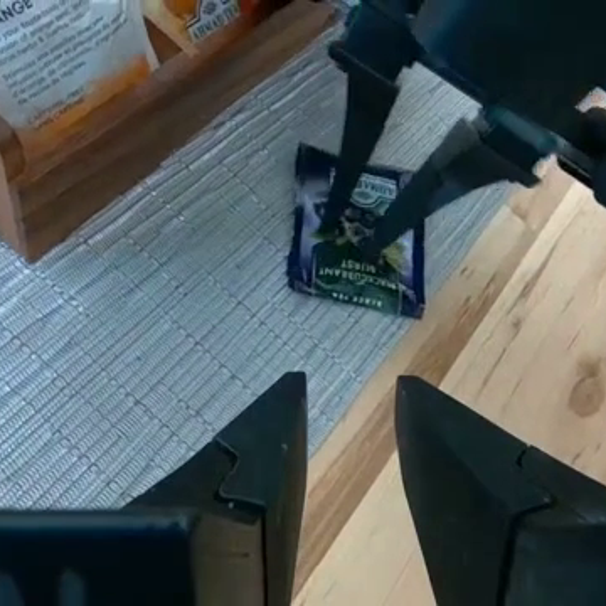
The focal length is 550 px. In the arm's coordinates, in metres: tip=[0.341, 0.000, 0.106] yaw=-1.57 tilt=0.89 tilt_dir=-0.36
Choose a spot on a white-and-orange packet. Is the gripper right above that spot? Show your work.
White-and-orange packet: at (22, 47)
Where the gripper would land: (228, 480)
Error right in the image: about -0.085 m
Error up in the image: about 0.100 m
Image right, in the arm's axes = (cos(yaw), sin(yaw)) = (cos(-1.57), sin(-1.57)) = (0.001, -1.000)
Image up, in the arm's axes = (-sin(yaw), cos(yaw)) = (1.000, 0.001)
Move = error right * image right + error up * image up = -0.085 * (0.001, -1.000) + 0.100 * (1.000, 0.001) = (0.100, 0.085) m
New position = tip + move = (0.341, 0.000) + (0.100, 0.085) = (0.441, 0.085) m
Length of the move = sqrt(0.100^2 + 0.085^2) = 0.131 m
Lined up (within 0.02 m)? 0.131 >= 0.02, so no
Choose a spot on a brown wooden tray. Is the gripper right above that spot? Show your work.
Brown wooden tray: at (90, 125)
Where the gripper would land: (228, 480)
Error right in the image: about -0.065 m
Error up in the image: about 0.095 m
Image right, in the arm's axes = (cos(yaw), sin(yaw)) = (cos(-1.57), sin(-1.57)) = (0.001, -1.000)
Image up, in the arm's axes = (-sin(yaw), cos(yaw)) = (1.000, 0.001)
Move = error right * image right + error up * image up = -0.065 * (0.001, -1.000) + 0.095 * (1.000, 0.001) = (0.095, 0.065) m
New position = tip + move = (0.341, 0.000) + (0.095, 0.065) = (0.436, 0.065) m
Length of the move = sqrt(0.095^2 + 0.065^2) = 0.115 m
Lined up (within 0.02 m)? 0.115 >= 0.02, so no
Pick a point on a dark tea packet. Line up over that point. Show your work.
Dark tea packet: at (357, 253)
Where the gripper would land: (228, 480)
Error right in the image: about 0.050 m
Error up in the image: about 0.101 m
Image right, in the arm's axes = (cos(yaw), sin(yaw)) = (cos(-1.57), sin(-1.57)) = (0.001, -1.000)
Image up, in the arm's axes = (-sin(yaw), cos(yaw)) = (1.000, 0.001)
Move = error right * image right + error up * image up = 0.050 * (0.001, -1.000) + 0.101 * (1.000, 0.001) = (0.101, -0.050) m
New position = tip + move = (0.341, 0.000) + (0.101, -0.050) = (0.442, -0.050) m
Length of the move = sqrt(0.101^2 + (-0.050)^2) = 0.113 m
Lined up already (within 0.02 m)? 0.113 >= 0.02, so no
